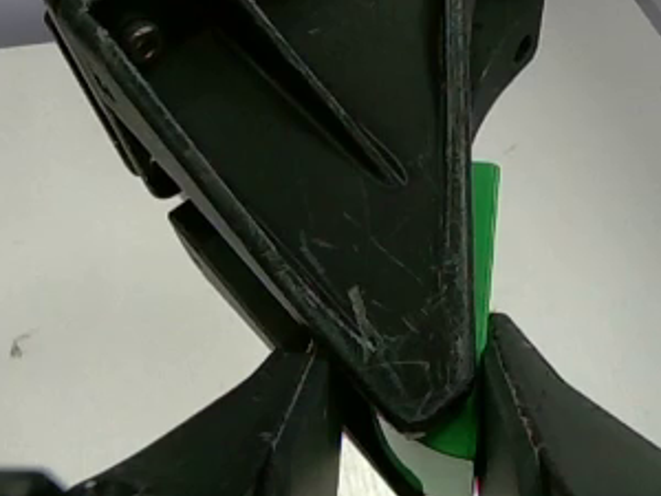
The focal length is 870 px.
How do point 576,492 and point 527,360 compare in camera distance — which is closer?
point 576,492

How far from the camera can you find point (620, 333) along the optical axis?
571 millimetres

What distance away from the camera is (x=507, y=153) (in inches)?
26.23

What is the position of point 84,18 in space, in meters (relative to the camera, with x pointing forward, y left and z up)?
(0.129, 0.036, 0.034)

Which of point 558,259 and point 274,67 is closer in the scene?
point 274,67

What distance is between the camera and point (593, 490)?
0.235ft

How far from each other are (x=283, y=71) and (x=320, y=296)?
1.44 inches

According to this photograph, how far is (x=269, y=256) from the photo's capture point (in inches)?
4.92

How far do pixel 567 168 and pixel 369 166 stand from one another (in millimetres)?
560

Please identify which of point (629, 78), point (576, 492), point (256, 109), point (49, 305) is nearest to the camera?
point (576, 492)

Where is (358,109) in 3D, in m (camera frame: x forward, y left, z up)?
(0.135, -0.004, 0.022)

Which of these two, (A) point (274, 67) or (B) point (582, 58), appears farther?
(B) point (582, 58)

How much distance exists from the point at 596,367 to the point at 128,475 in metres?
0.514

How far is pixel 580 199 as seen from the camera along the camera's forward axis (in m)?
0.640

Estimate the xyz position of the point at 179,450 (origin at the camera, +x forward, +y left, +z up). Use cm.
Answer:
(8.9, 1.5, -2.0)

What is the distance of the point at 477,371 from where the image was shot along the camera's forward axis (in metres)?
0.120

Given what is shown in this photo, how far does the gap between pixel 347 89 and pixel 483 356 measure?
0.154ft

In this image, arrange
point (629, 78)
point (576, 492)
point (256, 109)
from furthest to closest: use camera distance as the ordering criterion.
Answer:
point (629, 78), point (256, 109), point (576, 492)

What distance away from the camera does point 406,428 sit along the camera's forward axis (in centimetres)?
11.6

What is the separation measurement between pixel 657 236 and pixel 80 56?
0.561m

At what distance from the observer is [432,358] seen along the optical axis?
0.389 feet

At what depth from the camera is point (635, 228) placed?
62.6 cm
